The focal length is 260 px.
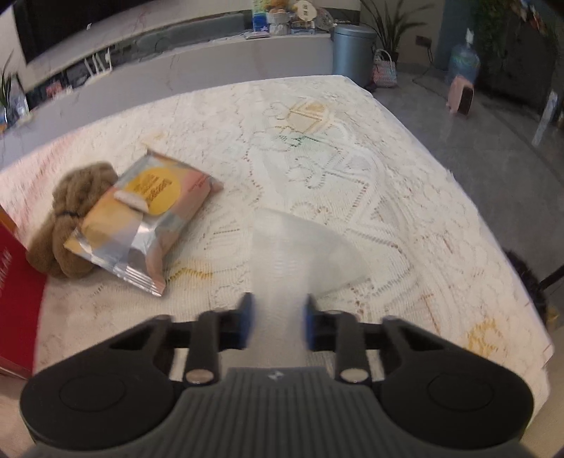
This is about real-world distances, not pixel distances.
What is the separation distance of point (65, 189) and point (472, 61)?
241.9 centimetres

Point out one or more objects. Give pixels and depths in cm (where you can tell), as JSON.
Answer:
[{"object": "foil snack packet", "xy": [148, 218], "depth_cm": 16.6}, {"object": "brown yarn skein", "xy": [70, 225], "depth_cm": 16.1}, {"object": "lace-covered table", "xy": [352, 148]}]

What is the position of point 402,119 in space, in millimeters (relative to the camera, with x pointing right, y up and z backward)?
(599, 570, -1096)

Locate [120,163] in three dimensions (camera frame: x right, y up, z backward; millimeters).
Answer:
(-195, 90, -274)

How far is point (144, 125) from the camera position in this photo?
0.332 metres

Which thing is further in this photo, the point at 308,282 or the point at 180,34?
the point at 180,34

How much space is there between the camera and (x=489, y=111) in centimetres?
129.3

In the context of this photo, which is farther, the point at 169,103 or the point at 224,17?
the point at 224,17

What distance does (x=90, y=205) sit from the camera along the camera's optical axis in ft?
0.594

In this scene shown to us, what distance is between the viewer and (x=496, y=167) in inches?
34.64

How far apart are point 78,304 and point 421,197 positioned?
30.9 centimetres

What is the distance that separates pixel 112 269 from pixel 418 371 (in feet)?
0.600

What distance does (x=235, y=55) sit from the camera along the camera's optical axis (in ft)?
4.014

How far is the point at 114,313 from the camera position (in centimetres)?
15.8

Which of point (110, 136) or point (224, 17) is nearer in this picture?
point (110, 136)

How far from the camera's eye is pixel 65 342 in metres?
0.141

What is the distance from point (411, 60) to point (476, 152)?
3.868 ft

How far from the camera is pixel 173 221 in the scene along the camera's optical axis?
17.9 cm
